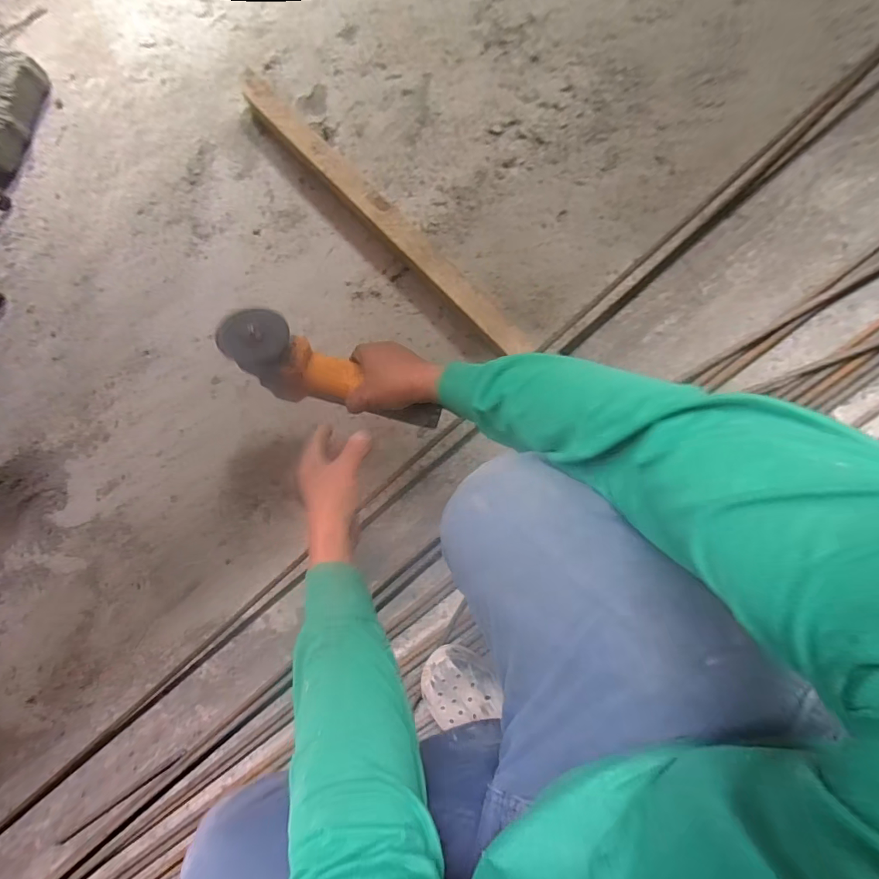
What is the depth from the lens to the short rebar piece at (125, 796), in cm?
74.2
